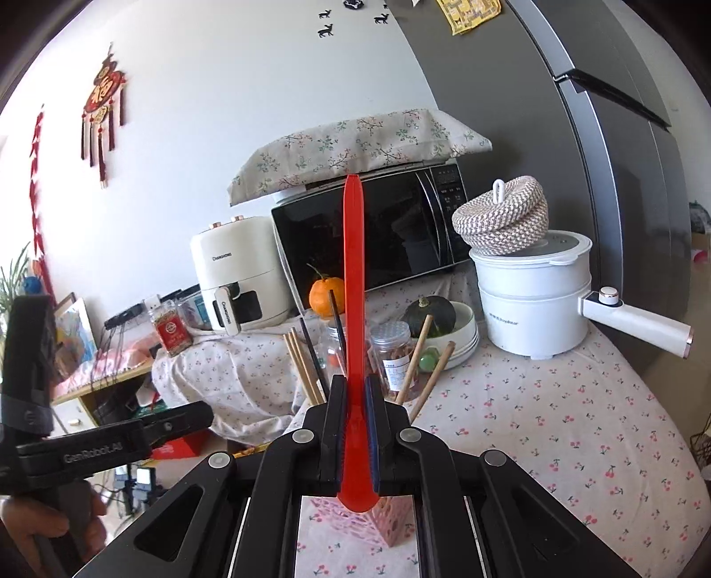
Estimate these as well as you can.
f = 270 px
Q1. Depth estimate for the spot at [153, 373], please. Use centimetres. Leave out the unit.
A1. 62

Q2. Depth estimate for the spot at [324, 521], please. Use centimetres. Leave out the unit.
A2. 25

Q3. Depth estimate for the spot at [190, 364], please. Use centimetres. Leave out the unit.
A3. 63

Q4. Depth estimate for the spot at [475, 396], please. Use centimetres. Leave out the unit.
A4. 37

Q5. Depth estimate for the spot at [155, 352], please. Use centimetres. Leave out the unit.
A5. 69

Q6. Depth estimate for the spot at [357, 101], please. Use centimetres. Leave out the unit.
A6. 75

Q7. Checking: how far is the spot at [153, 373] from the spot at [324, 521], in centimetres? Leave out the unit.
A7. 67

Q8. The spot at [257, 417] is how far from the camera, in centimetres? Leave out the unit.
A8. 66

